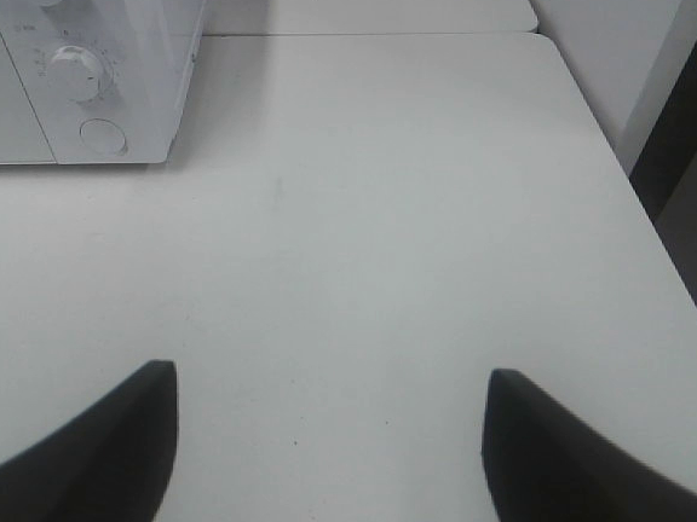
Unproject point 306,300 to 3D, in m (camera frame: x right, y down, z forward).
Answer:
(-0.030, 0.028, 0.434)

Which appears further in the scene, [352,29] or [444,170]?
[352,29]

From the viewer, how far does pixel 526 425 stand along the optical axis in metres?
0.101

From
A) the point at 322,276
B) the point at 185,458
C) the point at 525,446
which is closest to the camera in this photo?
the point at 525,446

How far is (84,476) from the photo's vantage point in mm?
74

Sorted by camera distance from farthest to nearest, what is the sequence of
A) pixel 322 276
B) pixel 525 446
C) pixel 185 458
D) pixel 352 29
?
pixel 352 29 > pixel 322 276 > pixel 185 458 > pixel 525 446

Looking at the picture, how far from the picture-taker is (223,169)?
0.528 metres

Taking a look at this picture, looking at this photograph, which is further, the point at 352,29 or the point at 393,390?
the point at 352,29

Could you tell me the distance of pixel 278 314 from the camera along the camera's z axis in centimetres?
42.6

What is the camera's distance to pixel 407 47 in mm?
660

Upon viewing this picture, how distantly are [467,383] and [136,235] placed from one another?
27.7 cm

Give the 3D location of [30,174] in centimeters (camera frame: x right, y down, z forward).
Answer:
(-27.4, -7.5, 52.0)

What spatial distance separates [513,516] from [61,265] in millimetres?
428

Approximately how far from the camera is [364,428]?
1.216 feet

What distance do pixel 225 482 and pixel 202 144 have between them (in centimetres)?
31.4

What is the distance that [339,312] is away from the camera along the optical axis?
42.7 cm

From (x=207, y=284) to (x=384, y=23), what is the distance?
40.8cm

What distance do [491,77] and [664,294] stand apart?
0.290 metres

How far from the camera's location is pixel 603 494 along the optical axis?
7.8 centimetres

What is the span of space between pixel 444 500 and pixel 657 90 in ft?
1.328

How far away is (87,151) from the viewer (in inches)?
19.62

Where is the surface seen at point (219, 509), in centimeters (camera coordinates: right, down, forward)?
(-7.2, 13.8, 33.9)

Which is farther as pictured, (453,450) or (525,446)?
(453,450)
